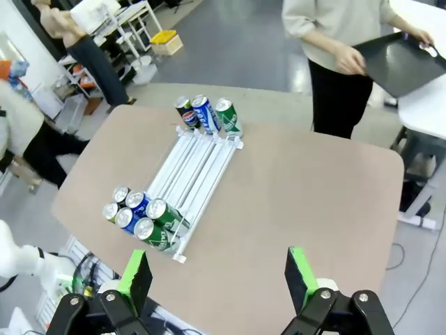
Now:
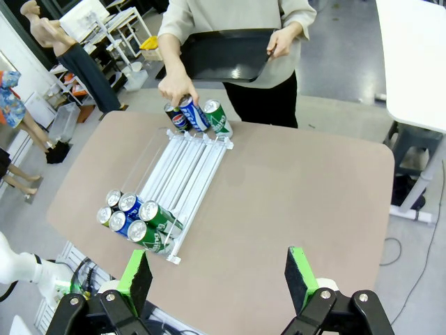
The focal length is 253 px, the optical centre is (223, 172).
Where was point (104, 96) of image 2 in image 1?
[112, 89]
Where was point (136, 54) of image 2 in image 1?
[146, 47]
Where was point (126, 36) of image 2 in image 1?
[136, 29]
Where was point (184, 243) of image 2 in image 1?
[190, 242]
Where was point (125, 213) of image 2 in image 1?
[132, 210]
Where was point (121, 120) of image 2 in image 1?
[130, 115]
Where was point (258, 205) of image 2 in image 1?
[267, 207]
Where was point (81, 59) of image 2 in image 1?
[90, 51]
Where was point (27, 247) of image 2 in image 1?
[30, 239]
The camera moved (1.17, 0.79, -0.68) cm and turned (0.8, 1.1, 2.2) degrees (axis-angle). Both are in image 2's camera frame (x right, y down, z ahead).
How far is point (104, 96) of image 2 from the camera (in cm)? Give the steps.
In image 1: (112, 89)
Lens distortion: too large to triangulate
Estimated depth ≈ 245.2 cm
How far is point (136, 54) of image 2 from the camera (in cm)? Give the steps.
In image 1: (146, 47)
Lens distortion: too large to triangulate
Estimated depth ≈ 332.7 cm
